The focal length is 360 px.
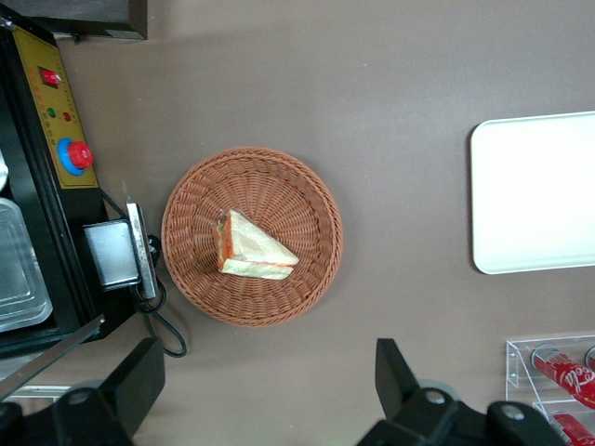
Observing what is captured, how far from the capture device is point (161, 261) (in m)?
0.64

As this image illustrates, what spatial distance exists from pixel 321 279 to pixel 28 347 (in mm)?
448

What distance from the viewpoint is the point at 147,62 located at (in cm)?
59.3

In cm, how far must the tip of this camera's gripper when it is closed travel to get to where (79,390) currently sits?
7.8

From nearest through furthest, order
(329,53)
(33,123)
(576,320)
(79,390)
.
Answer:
(79,390), (33,123), (329,53), (576,320)

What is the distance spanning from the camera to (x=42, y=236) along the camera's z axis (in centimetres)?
49.3

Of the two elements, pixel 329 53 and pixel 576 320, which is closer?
pixel 329 53

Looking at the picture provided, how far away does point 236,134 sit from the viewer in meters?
0.61

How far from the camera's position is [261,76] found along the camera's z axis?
0.60 m

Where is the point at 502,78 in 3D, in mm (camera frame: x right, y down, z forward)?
(336, -248, 594)

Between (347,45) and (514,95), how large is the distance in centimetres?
29.2

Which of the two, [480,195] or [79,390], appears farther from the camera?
[480,195]

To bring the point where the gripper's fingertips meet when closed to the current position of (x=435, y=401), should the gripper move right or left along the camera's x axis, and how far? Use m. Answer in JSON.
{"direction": "right", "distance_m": 0.050}

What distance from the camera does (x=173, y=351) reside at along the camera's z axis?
662mm

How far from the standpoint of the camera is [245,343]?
25.99 inches

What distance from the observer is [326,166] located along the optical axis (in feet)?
2.02

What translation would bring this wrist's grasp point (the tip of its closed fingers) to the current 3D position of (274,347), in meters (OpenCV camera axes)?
(-0.034, 0.168, 0.498)

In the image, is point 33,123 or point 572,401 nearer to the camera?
point 33,123

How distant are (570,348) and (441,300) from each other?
258 mm

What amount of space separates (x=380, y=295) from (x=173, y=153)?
439mm

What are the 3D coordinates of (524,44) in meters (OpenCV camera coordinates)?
(0.368, -0.301, 0.587)

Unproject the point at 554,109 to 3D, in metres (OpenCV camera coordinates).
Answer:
(0.426, -0.199, 0.600)

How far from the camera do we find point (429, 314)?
0.65m

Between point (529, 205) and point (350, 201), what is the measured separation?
31.1 centimetres

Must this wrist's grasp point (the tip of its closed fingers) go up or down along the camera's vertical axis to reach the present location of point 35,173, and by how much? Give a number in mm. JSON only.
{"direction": "up", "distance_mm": 126}

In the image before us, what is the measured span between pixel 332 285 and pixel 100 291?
37.7 cm

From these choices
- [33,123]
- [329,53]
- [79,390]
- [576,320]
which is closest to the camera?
[79,390]
